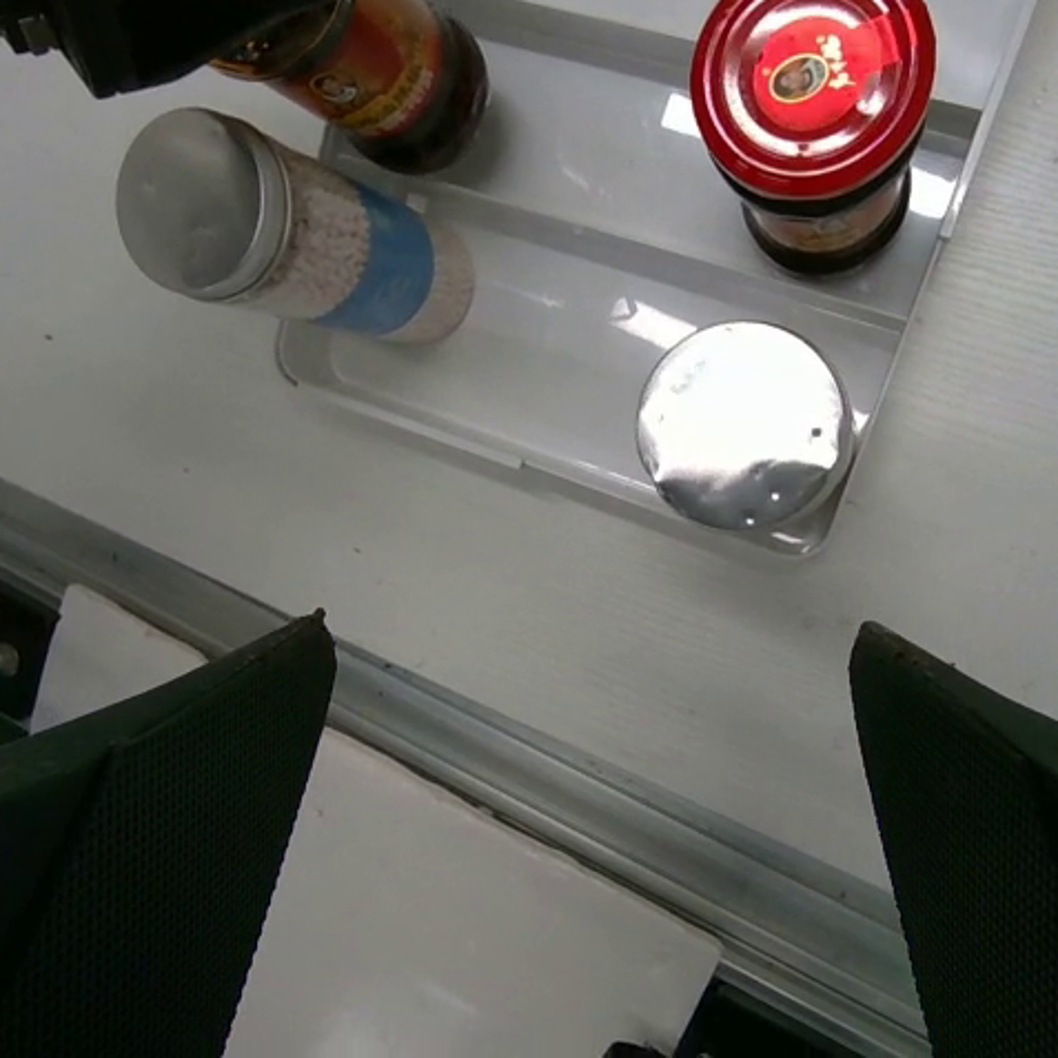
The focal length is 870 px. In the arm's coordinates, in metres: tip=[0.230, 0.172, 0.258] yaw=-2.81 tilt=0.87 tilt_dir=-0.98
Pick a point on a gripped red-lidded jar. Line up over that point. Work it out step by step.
Gripped red-lidded jar: pixel (810, 83)
Going straight down, the gripper lands at: (770, 546)
Gap right in the picture: about 0.025 m
Gap up in the picture: about 0.135 m
Picture right, in the arm's axes = (cos(yaw), sin(yaw)) = (cos(-2.81), sin(-2.81)) = (-0.946, -0.326)
Picture up, in the arm's axes = (-sin(yaw), cos(yaw)) = (0.326, -0.946)
Move = gap right * picture right + gap up * picture up = 0.025 * (-0.946, -0.326) + 0.135 * (0.326, -0.946) = (0.020, -0.136) m
Target = tip + move = (0.230, 0.172) + (0.020, -0.136) = (0.250, 0.036) m
Length of the move = sqrt(0.020^2 + (-0.136)^2) = 0.137 m
Lined up before moving (within 0.02 m)? 0.137 >= 0.02, so no
